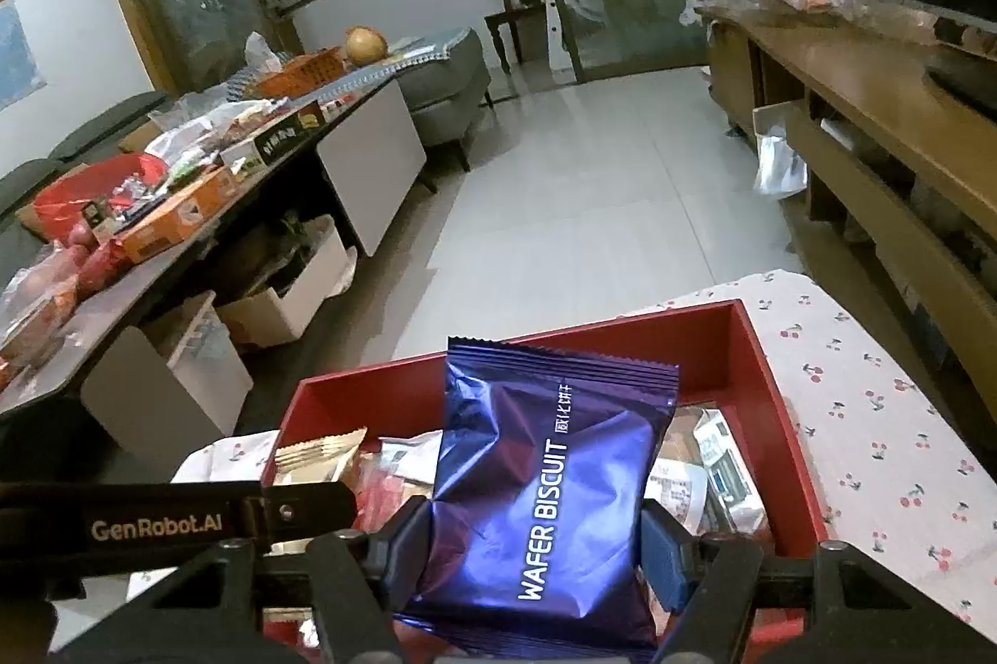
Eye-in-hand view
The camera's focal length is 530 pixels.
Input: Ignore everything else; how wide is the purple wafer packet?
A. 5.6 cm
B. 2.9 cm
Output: A. 5.6 cm
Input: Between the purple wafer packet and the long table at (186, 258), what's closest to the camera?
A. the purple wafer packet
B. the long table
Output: A. the purple wafer packet
